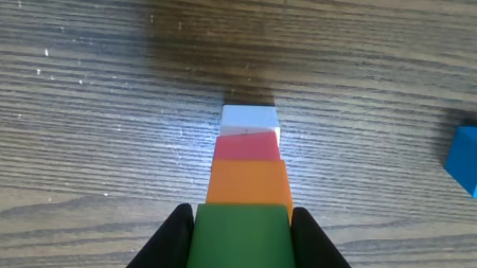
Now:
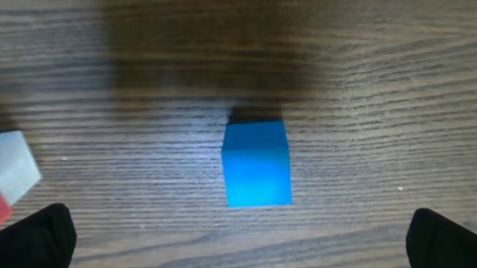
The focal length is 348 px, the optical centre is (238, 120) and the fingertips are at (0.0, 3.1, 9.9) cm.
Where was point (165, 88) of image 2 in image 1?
[420, 87]
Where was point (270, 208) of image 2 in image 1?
[463, 203]
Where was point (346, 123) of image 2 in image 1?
out of view
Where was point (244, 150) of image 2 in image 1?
out of view
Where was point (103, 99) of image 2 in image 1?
[361, 88]
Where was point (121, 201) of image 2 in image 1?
[335, 182]
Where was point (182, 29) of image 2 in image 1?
[457, 38]
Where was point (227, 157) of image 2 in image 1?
out of view
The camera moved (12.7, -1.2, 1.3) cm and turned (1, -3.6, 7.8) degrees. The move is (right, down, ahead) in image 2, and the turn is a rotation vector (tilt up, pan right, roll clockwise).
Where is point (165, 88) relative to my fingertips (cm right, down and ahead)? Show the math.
Same point in image 1: (420, 87)
Lens distortion: small
Corrected for the turn = (420, 87) rotated by (-1, 3.6, -7.8) degrees = (442, 65)
Disparity in x = 442 - 165 = 277 px
Pixels from centre = 442 - 238 = 204 px
Depth = (focal length * move right - pixels from centre * move ahead) / disparity = (348 * 12.7 - 204 * 1.3) / 277 = (4419.6 - 265.2) / 277 = 4154.4 / 277 = 15.0 cm
Right of the camera = (x - centre x) * depth / focal length = (165 - 238) * 15.0 / 348 = -3.1 cm
Down from the camera = (y - centre y) * depth / focal length = (88 - 120) * 15.0 / 348 = -1.4 cm
From the fingertips = (right, down, depth) - fingertips = (-3.1, -1.4, 15.0) - (0.0, 3.1, 9.9) = (-3.1, -4.5, 5.1) cm
Between the fingers? no
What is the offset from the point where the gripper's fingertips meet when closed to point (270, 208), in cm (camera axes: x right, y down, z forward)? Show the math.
Same point in image 1: (463, 203)
Lens distortion: small
Corrected for the turn = (463, 203) rotated by (-1, 3.6, -7.8) degrees = (506, 179)
Disparity in x = 506 - 270 = 236 px
Pixels from centre = 506 - 238 = 268 px
Depth = (focal length * move right - pixels from centre * move ahead) / disparity = (348 * 12.7 - 268 * 1.3) / 236 = (4419.6 - 348.4) / 236 = 4071.2 / 236 = 17.3 cm
Right of the camera = (x - centre x) * depth / focal length = (270 - 238) * 17.3 / 348 = 1.6 cm
Down from the camera = (y - centre y) * depth / focal length = (208 - 120) * 17.3 / 348 = 4.4 cm
From the fingertips = (right, down, depth) - fingertips = (1.6, 4.4, 17.3) - (0.0, 3.1, 9.9) = (1.6, 1.3, 7.4) cm
Between the fingers? no
